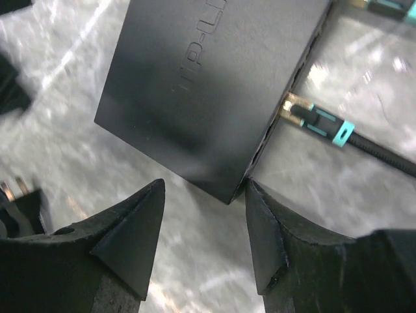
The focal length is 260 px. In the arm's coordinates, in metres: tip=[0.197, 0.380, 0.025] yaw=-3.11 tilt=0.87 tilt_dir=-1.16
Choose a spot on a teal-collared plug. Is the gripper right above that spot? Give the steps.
Teal-collared plug: at (312, 120)
Spot straight below the gripper: (203, 186)
Error right in the image ≈ 0.058 m
Error up in the image ≈ 0.036 m
Image right, in the arm's axes = (cos(yaw), sin(yaw)) = (cos(-3.11), sin(-3.11)) = (-1.000, -0.032)
Image up, in the arm's axes = (-sin(yaw), cos(yaw)) = (0.032, -1.000)
Move = error right · image right + error up · image up = 0.058 · (-1.000, -0.032) + 0.036 · (0.032, -1.000) = (-0.057, -0.038) m
Target = tip + move = (0.197, 0.380) + (-0.057, -0.038) = (0.140, 0.342) m
Length of the move = √((-0.057)² + (-0.038)²) = 0.069 m
Lined up (within 0.02 m)? 0.069 ≥ 0.02, so no
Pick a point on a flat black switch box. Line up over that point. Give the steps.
Flat black switch box: at (202, 91)
Spot straight below the gripper: (203, 186)
Error right in the image ≈ 0.006 m
Error up in the image ≈ 0.052 m
Image right, in the arm's axes = (cos(yaw), sin(yaw)) = (cos(-3.11), sin(-3.11)) = (-1.000, -0.032)
Image up, in the arm's axes = (-sin(yaw), cos(yaw)) = (0.032, -1.000)
Move = error right · image right + error up · image up = 0.006 · (-1.000, -0.032) + 0.052 · (0.032, -1.000) = (-0.004, -0.052) m
Target = tip + move = (0.197, 0.380) + (-0.004, -0.052) = (0.193, 0.328) m
Length of the move = √((-0.004)² + (-0.052)²) = 0.052 m
Lined up before the move (within 0.02 m)? 0.052 ≥ 0.02, so no
